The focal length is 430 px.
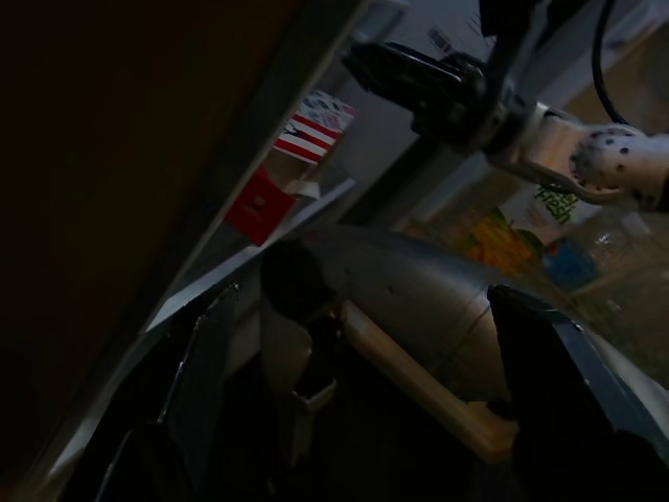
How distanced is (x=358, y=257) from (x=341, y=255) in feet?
0.07

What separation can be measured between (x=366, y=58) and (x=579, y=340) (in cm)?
24.5

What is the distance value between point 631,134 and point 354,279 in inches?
8.86

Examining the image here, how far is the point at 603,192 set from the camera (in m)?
0.30

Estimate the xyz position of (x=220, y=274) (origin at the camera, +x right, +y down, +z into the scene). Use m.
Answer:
(-0.116, 0.027, 0.410)

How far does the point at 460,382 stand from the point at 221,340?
0.23 metres

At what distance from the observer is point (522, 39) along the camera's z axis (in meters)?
0.28

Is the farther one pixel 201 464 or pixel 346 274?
pixel 346 274

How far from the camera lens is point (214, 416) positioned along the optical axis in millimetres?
90

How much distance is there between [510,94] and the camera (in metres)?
0.29

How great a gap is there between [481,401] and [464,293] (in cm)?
7.3

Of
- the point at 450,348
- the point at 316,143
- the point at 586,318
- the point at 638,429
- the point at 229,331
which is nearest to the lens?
the point at 638,429

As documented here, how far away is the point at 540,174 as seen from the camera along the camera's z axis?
1.042 feet

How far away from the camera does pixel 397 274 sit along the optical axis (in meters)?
0.33

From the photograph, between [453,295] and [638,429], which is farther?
[453,295]

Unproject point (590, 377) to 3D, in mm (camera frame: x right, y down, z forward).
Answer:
(42, 22, 71)

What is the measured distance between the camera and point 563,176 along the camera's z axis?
308mm

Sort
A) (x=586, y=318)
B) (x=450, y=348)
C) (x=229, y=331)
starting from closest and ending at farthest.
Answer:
(x=229, y=331), (x=450, y=348), (x=586, y=318)

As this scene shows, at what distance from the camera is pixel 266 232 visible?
1.363 feet

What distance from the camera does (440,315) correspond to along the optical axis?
0.30 metres

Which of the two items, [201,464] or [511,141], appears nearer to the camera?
[201,464]

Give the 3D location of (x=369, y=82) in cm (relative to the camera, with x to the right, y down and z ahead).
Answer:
(2.0, -11.1, 28.6)

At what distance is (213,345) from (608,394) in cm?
7.5
